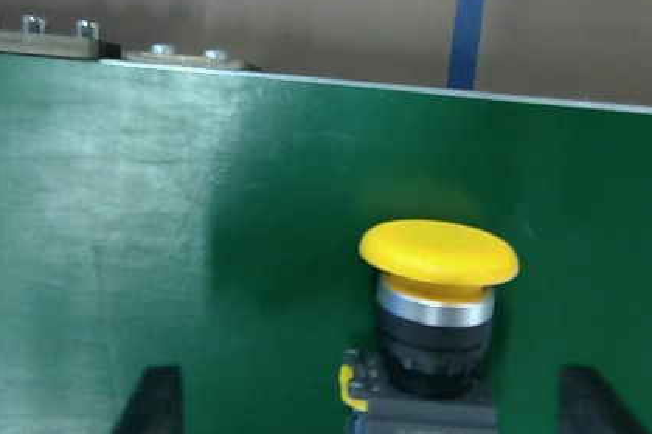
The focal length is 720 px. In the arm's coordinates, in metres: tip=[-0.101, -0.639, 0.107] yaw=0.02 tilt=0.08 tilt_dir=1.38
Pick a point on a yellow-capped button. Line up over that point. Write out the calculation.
Yellow-capped button: pixel (444, 253)
Where the gripper would land: (365, 328)
Offset right in the picture ≈ 0.020 m
Offset up in the picture ≈ 0.024 m
Picture right, in the arm's axes = (cos(yaw), sin(yaw)) = (cos(0.02), sin(0.02)) = (1.000, 0.020)
Picture up, in the arm's axes = (-sin(yaw), cos(yaw)) = (-0.020, 1.000)
Move = offset right × picture right + offset up × picture up = 0.020 × (1.000, 0.020) + 0.024 × (-0.020, 1.000) = (0.020, 0.024) m
Goal = tip + move = (-0.101, -0.639) + (0.020, 0.024) = (-0.081, -0.615) m
Distance to move = √(0.020² + 0.024²) = 0.031 m
Lined up to begin with (within 0.02 m)? 0.031 ≥ 0.02, so no
